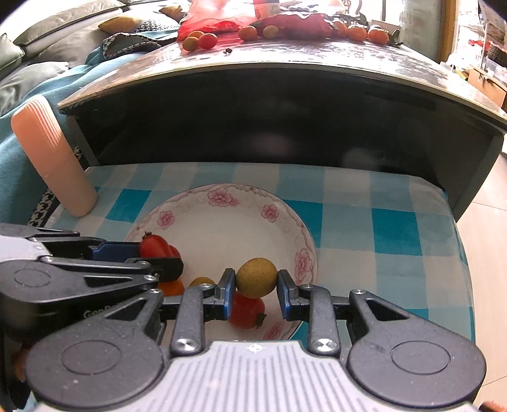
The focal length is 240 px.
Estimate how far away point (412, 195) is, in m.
0.239
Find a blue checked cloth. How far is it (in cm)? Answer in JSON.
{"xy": [384, 232], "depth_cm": 22.1}
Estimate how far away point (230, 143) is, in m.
0.278
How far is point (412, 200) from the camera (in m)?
0.237
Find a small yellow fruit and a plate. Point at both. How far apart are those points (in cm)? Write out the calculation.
Small yellow fruit: pixel (256, 278), depth ≈ 13.3 cm
Plate: pixel (219, 226), depth ≈ 23.9 cm
Offset in the image plane ≈ 4.6 cm
Depth offset = 23.9 - 13.3 = 10.6 cm
Straight-line distance = sqrt(offset in the image plane^2 + depth offset^2) = sqrt(4.6^2 + 10.6^2) = 11.6 cm
